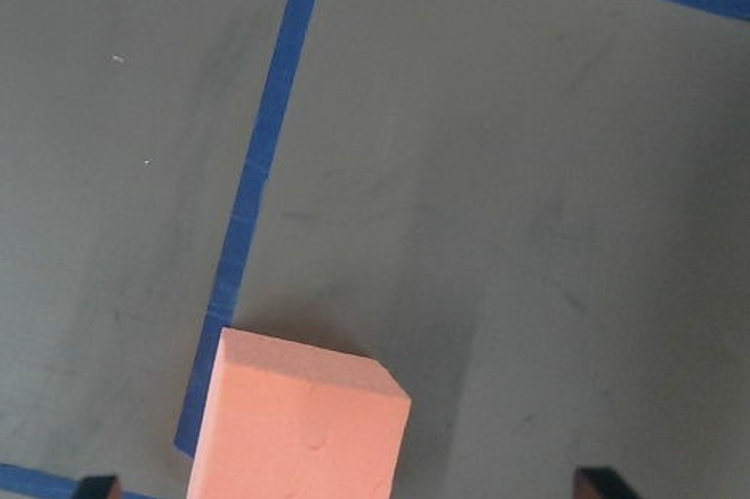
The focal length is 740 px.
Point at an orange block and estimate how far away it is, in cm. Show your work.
Location: (303, 420)
Endpoints: (198, 447), (390, 488)
Span in the image = sqrt((390 - 198)^2 + (488 - 447)^2) = 196 px
Physical span: about 5.8 cm
Distance from the camera = focal length * physical span / span in the image = 740 * 5.8 / 196 = 21.9 cm
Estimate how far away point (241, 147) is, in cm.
27.5
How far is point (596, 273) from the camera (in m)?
0.28
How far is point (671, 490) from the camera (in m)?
0.29
